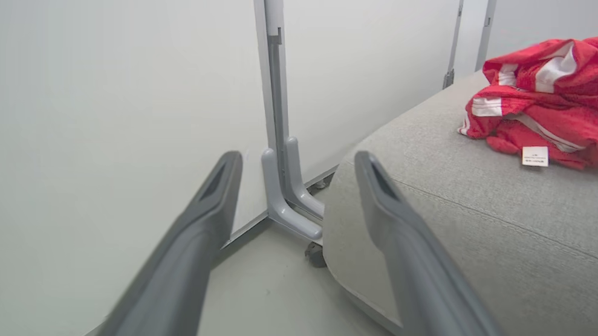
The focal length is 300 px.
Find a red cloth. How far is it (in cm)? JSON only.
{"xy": [563, 101], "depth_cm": 33.7}
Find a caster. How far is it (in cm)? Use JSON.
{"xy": [314, 252], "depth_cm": 67.7}
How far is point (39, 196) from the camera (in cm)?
38.3
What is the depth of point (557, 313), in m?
0.271
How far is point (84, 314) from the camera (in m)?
0.467
